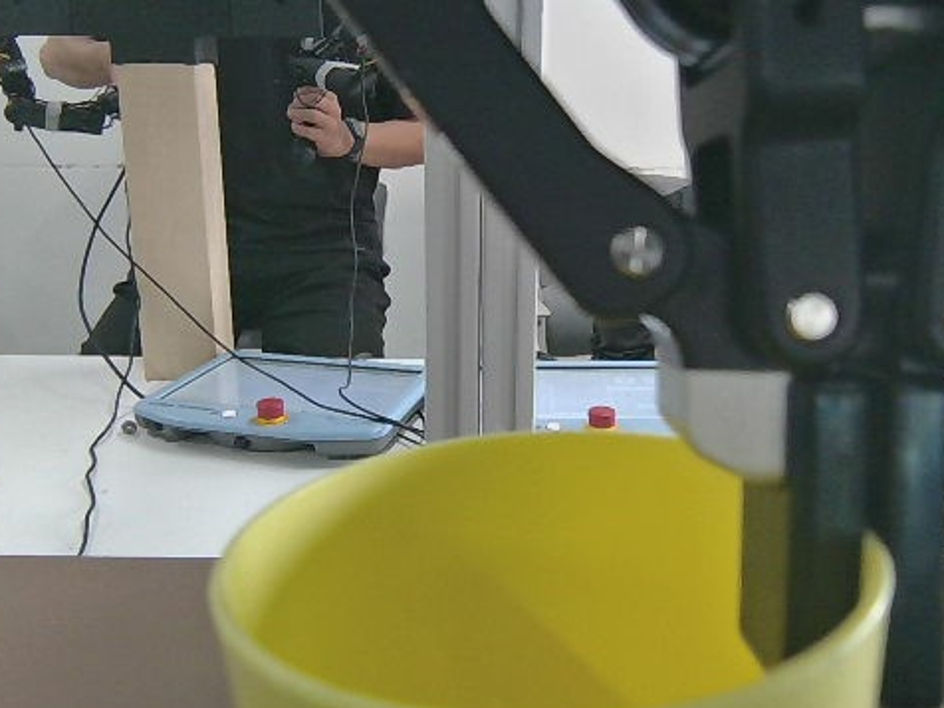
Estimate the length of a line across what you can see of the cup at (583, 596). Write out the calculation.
Actual size ~ 7.6 cm
Opposite edges: (209, 596), (889, 596)
Size in pixels = 889 - 209 = 680 px
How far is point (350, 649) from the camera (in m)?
0.13
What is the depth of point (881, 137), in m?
0.12
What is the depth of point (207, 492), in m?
0.89
